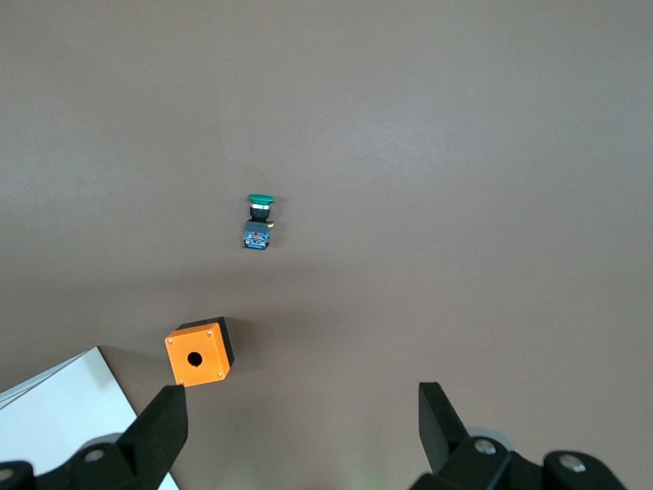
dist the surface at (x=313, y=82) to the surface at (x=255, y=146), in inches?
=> 5.0
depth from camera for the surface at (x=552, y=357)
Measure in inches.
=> 24.6
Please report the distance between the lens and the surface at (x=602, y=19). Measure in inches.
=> 22.1
